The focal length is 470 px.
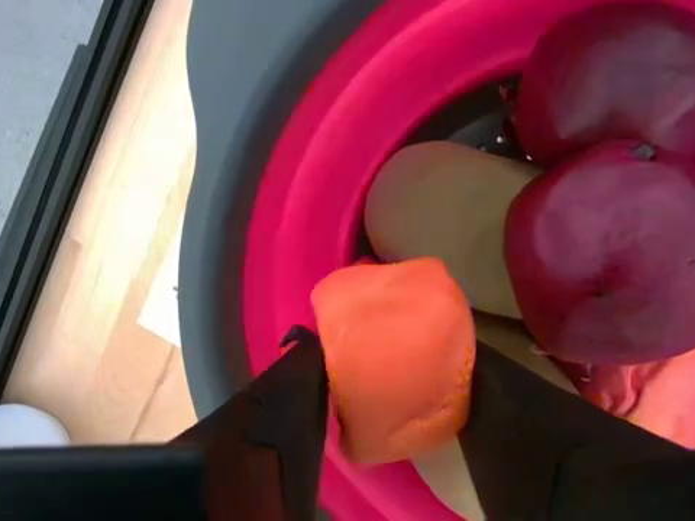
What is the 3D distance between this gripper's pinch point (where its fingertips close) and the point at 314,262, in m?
0.037

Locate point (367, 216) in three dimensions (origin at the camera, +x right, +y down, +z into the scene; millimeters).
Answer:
(6, -13, 141)

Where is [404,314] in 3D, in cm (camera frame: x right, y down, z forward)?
(1.1, 1.0, 8.9)

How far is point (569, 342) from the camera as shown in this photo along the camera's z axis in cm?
9.9

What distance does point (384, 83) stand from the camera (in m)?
0.127

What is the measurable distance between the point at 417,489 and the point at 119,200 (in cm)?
30.1

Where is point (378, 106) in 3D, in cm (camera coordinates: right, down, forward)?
(0.9, -4.3, 13.0)

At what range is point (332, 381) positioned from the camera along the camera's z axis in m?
0.088

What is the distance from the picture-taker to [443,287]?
0.311 ft

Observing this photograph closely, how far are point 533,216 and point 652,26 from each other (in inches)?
2.09

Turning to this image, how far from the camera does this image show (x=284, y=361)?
0.288 feet

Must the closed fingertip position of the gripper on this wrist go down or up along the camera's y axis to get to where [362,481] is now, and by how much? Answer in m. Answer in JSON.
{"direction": "down", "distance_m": 0.043}

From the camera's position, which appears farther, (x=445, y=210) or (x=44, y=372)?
(x=44, y=372)

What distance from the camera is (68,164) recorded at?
33.2cm

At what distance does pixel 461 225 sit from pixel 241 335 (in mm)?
65

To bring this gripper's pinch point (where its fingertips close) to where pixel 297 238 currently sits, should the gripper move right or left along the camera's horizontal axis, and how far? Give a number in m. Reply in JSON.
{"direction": "left", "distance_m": 0.023}

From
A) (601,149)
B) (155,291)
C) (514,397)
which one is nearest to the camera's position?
(514,397)

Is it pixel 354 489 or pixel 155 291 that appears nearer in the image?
pixel 354 489

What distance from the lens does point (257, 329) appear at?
0.416 ft

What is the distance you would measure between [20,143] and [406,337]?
1.510 meters

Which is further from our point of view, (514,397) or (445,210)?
(445,210)

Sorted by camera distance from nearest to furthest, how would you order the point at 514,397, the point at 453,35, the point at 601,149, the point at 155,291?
the point at 514,397 → the point at 601,149 → the point at 453,35 → the point at 155,291

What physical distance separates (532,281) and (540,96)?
49 millimetres

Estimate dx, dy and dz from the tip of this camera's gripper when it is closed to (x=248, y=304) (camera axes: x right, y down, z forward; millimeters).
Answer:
(-35, -9, 14)

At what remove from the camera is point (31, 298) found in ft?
1.193

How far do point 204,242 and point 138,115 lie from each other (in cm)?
26.7

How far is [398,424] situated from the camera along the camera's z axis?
8.7 cm
